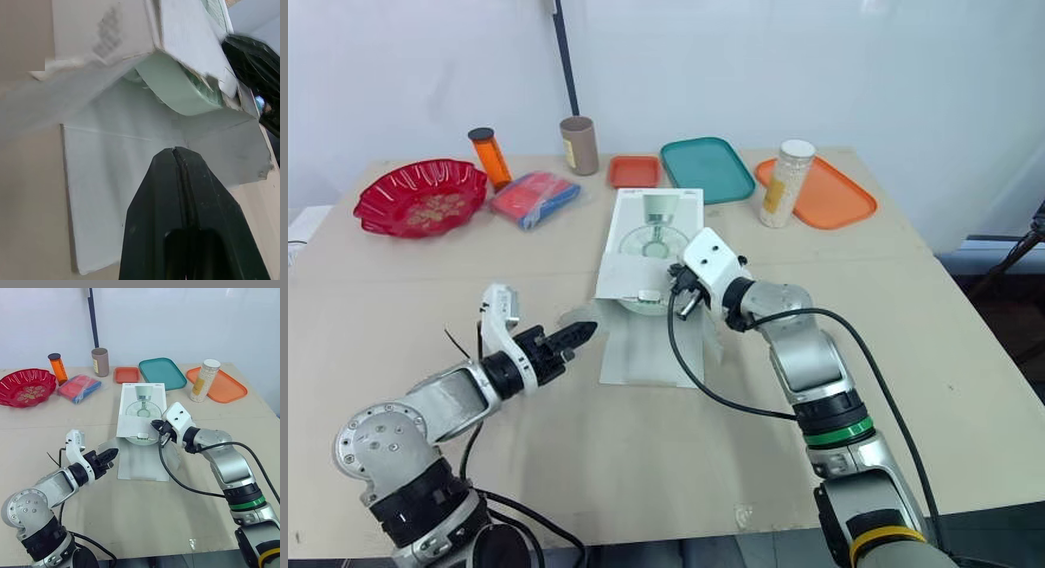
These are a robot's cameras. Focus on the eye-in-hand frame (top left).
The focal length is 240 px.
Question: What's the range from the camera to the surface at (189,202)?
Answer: Around 6.1 centimetres

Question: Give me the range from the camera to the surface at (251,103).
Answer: Around 18.5 centimetres

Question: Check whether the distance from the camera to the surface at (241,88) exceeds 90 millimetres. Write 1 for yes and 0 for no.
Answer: 1

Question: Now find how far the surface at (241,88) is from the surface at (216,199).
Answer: Around 14.0 centimetres

